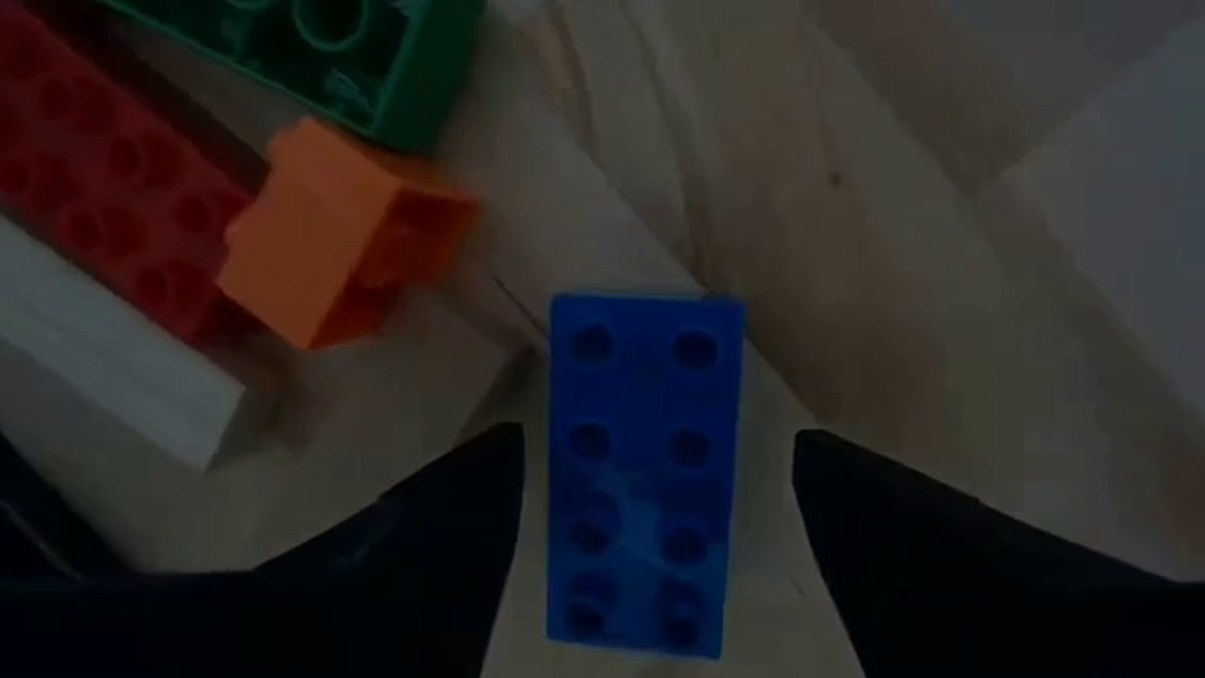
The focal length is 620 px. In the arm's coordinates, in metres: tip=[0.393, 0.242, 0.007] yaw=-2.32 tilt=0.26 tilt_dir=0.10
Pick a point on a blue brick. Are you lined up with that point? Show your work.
Blue brick: at (641, 473)
Spot straight below the gripper: (669, 446)
Offset right in the picture ≈ -0.004 m
Offset up in the picture ≈ -0.002 m
Picture right, in the arm's axes = (cos(yaw), sin(yaw)) = (cos(-2.32), sin(-2.32)) = (-0.681, -0.732)
Picture up, in the arm's axes = (-sin(yaw), cos(yaw)) = (0.732, -0.681)
Move = offset right × picture right + offset up × picture up = -0.004 × (-0.681, -0.732) + (-0.002) × (0.732, -0.681) = (0.001, 0.004) m
Goal = tip + move = (0.393, 0.242) + (0.001, 0.004) = (0.394, 0.246) m
Length of the move = √(0.001² + 0.004²) = 0.004 m
Lined up (within 0.02 m)? 0.004 < 0.02, so yes
